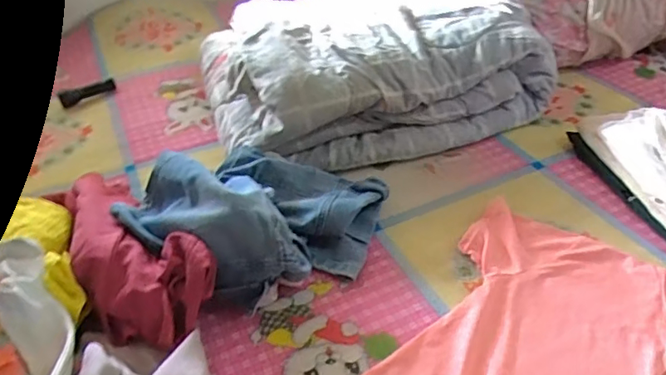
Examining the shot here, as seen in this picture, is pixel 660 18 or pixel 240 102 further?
pixel 660 18

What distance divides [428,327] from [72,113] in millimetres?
871

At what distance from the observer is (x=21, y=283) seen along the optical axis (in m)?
0.62

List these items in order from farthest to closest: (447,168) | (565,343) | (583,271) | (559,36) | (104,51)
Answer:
(104,51), (559,36), (447,168), (583,271), (565,343)

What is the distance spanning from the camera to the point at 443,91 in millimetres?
906

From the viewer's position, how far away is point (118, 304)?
0.64 metres

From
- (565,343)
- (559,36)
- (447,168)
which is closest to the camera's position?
(565,343)

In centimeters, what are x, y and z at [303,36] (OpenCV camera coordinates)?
(-5.3, -27.4, 97.0)

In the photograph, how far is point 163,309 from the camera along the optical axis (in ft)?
2.05

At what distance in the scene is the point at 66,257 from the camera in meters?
0.67

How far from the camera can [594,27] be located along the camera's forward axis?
42.32 inches

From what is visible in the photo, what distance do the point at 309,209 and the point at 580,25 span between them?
0.71 meters

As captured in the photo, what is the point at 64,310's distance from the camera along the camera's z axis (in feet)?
2.07

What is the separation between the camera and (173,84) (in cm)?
118.0

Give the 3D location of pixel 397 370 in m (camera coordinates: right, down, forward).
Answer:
(0.072, 0.205, 0.601)

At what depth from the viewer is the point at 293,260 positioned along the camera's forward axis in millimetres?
657

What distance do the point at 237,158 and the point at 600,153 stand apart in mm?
576

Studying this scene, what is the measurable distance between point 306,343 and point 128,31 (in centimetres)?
101.9

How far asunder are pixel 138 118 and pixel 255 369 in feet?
2.13

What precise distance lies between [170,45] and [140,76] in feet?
0.54

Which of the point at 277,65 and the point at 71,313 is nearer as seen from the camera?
the point at 71,313

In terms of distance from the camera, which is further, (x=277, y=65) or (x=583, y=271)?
(x=277, y=65)

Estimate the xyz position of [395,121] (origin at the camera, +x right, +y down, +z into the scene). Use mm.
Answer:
(107, -113, 916)
